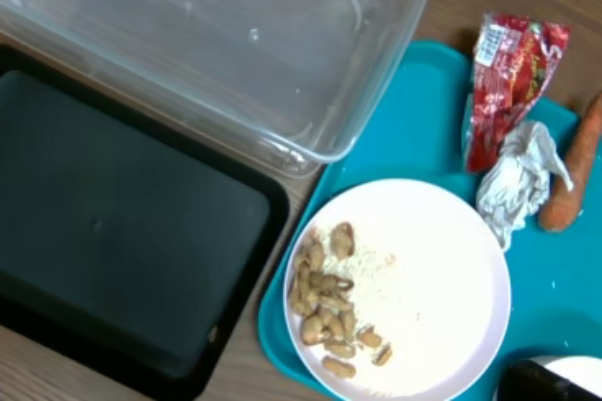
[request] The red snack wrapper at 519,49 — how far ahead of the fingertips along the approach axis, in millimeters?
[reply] The red snack wrapper at 519,49 is 363 millimeters ahead.
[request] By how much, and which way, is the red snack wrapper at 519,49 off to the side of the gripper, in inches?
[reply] 8.7 inches to the right or so.
